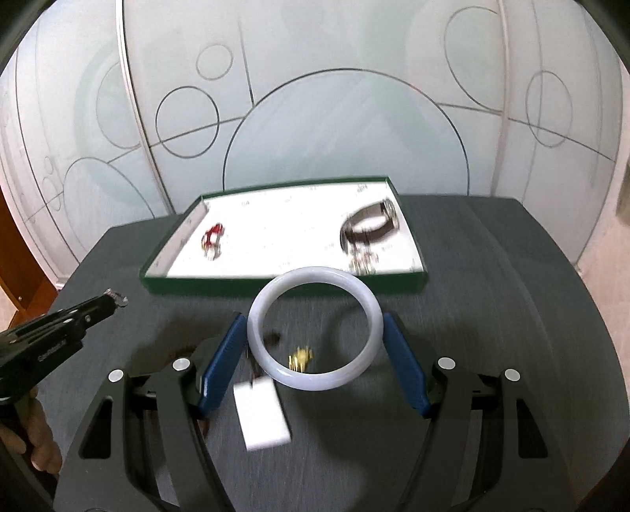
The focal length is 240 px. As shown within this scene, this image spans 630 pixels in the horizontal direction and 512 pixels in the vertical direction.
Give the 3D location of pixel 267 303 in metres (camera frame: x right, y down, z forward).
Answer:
(-0.025, 0.025, 0.121)

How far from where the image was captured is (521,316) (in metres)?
0.180

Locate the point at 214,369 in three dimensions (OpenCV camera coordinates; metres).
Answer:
(-0.034, 0.039, 0.070)

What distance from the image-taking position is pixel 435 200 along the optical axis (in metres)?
0.363

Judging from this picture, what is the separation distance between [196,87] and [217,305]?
1.238 feet

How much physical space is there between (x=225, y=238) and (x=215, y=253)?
0.035m

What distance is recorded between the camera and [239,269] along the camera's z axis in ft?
0.933

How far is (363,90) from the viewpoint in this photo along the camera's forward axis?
0.323 m

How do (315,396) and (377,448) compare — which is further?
(315,396)

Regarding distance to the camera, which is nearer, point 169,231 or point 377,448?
point 377,448

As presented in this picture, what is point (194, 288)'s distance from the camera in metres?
0.245

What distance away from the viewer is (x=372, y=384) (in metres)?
0.165

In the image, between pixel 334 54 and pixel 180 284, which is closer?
pixel 180 284

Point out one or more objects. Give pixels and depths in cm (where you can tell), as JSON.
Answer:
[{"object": "green-rimmed tray", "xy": [262, 243], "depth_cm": 31.9}, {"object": "dark-strapped watch", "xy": [369, 227]}, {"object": "white jade bangle", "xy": [315, 328]}, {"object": "white card", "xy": [262, 413], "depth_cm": 15.2}]

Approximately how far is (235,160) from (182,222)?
0.514ft

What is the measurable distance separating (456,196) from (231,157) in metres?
0.417

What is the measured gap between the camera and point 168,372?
0.208 ft

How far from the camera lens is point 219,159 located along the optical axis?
0.416 meters
